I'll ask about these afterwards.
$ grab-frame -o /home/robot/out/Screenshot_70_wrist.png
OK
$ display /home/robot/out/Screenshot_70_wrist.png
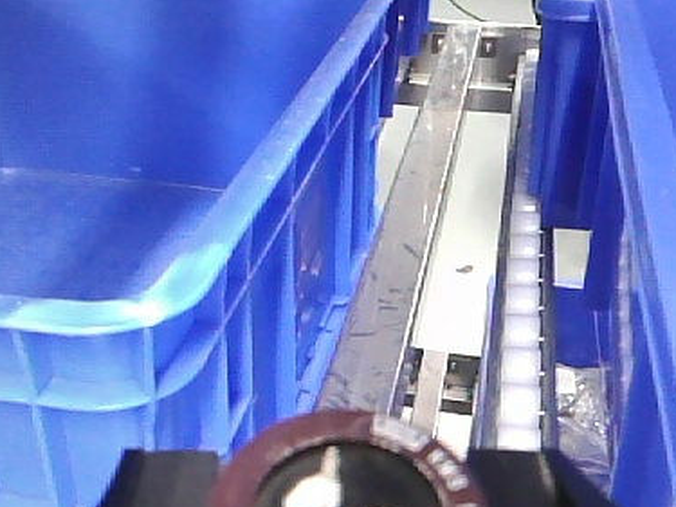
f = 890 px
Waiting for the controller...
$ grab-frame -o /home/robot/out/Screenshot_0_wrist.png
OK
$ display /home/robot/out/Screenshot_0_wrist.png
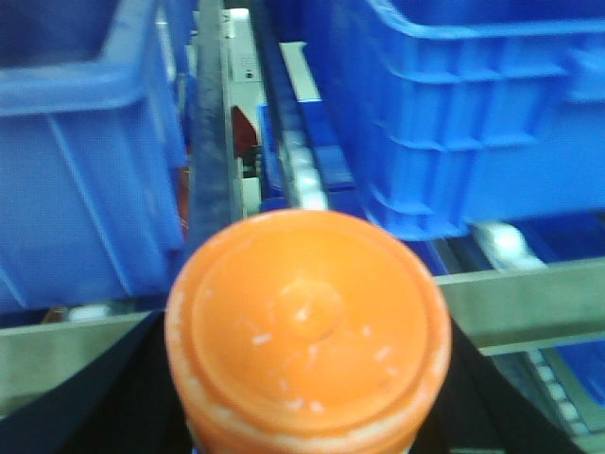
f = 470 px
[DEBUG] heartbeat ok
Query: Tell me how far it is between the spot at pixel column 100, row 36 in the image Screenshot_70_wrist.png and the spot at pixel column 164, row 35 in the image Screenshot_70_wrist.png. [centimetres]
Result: 4.7 centimetres.
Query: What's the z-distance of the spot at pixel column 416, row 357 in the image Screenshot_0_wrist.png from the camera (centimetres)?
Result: 7.7 centimetres.
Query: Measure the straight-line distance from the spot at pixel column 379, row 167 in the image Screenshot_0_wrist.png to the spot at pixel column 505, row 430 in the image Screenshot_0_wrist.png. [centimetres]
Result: 29.1 centimetres.
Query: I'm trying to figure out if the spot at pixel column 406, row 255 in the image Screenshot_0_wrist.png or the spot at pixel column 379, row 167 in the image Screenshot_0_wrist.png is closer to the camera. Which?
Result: The spot at pixel column 406, row 255 in the image Screenshot_0_wrist.png.
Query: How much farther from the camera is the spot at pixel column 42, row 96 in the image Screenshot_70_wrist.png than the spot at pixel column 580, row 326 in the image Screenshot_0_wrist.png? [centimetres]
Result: 28.2 centimetres.
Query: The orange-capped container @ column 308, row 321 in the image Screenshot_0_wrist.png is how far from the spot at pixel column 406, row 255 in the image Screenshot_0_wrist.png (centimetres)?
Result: 2.4 centimetres.
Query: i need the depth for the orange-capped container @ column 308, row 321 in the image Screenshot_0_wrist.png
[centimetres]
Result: 8.0 centimetres.
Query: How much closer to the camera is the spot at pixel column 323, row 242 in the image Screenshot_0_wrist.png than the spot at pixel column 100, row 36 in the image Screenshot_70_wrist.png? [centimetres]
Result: 53.2 centimetres.
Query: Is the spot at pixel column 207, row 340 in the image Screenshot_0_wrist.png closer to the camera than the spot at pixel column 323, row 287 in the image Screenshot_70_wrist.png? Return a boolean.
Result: True
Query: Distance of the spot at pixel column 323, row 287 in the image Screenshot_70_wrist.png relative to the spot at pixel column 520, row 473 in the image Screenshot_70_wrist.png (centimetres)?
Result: 39.6 centimetres.
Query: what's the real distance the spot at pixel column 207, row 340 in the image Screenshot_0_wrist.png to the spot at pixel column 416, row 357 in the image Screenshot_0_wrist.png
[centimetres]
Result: 3.5 centimetres.
